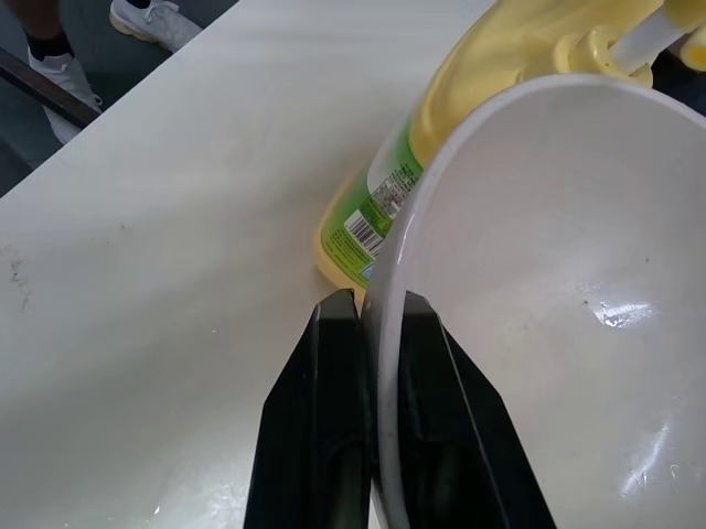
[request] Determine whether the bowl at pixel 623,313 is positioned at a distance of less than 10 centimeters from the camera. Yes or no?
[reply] No.
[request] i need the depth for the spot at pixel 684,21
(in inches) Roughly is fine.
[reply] It's roughly 5 inches from the lens.
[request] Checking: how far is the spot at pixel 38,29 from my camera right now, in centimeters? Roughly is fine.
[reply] That's 95 centimeters.
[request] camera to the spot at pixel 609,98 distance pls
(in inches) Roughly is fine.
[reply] I'd estimate 4 inches.
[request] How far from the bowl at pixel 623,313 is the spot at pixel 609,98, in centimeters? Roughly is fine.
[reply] About 8 centimeters.
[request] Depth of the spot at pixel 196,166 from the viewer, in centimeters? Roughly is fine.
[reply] Maybe 25 centimeters.
